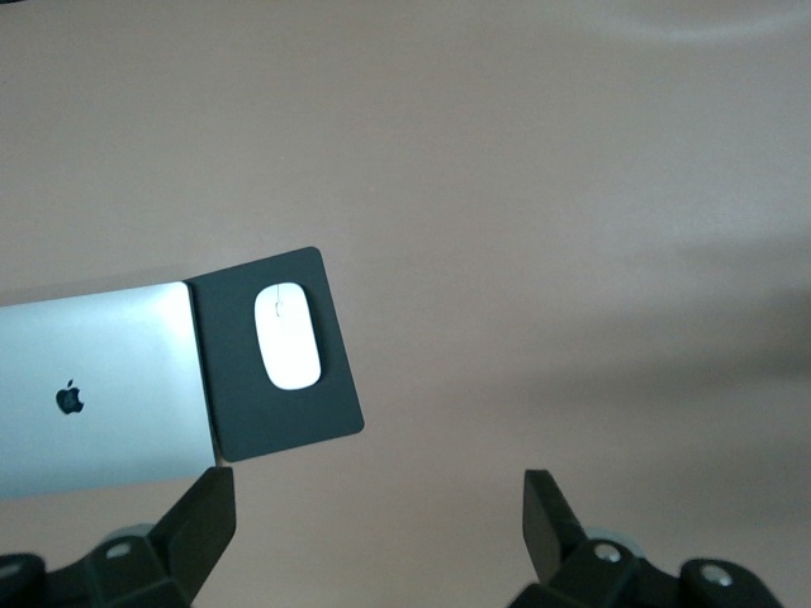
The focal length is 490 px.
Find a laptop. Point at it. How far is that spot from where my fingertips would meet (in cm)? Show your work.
Where the fingertips would meet: at (378, 495), depth: about 16.4 cm
Laptop: at (103, 395), depth: about 53.2 cm
Ahead = object depth - fingertip depth = 53.2 - 16.4 = 36.8 cm
Right of the fingertips: about -32.4 cm
Down from the fingertips: about 3.2 cm
Total distance = sqrt(ahead^2 + right^2 + down^2) = sqrt(36.8^2 + (-32.4)^2 + 3.2^2) = 49.1 cm
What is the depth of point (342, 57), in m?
0.520
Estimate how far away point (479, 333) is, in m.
0.523
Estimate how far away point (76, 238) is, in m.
0.535
